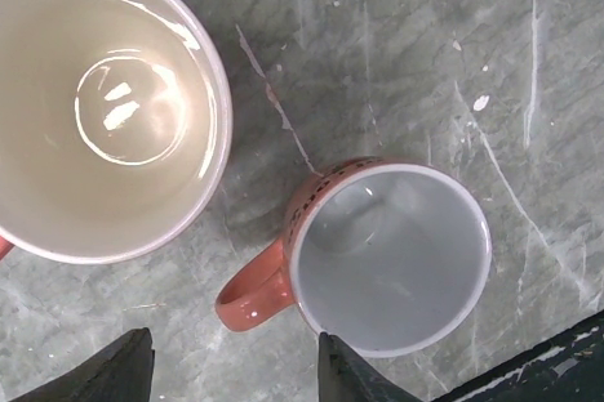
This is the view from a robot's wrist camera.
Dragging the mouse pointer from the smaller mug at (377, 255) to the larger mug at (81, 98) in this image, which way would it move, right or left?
left
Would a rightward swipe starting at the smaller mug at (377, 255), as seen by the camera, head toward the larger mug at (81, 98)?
no
